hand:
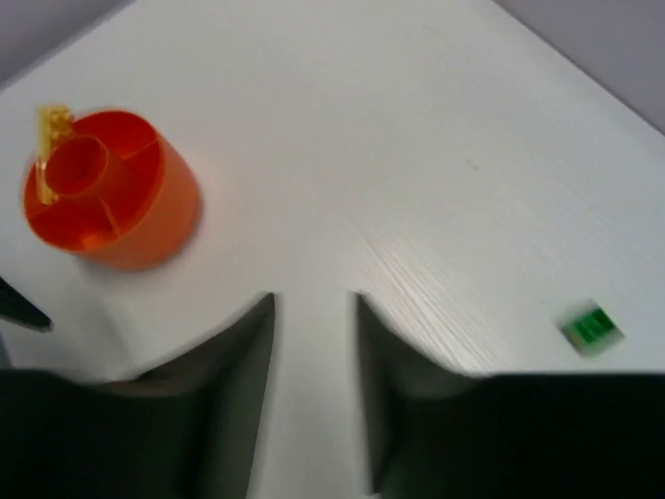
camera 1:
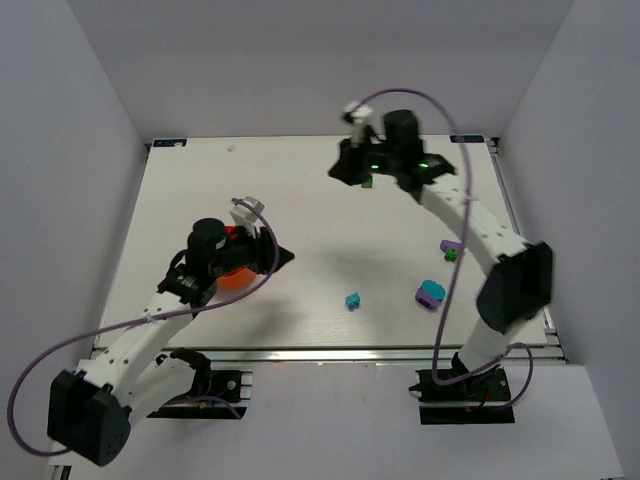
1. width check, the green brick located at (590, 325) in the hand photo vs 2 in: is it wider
no
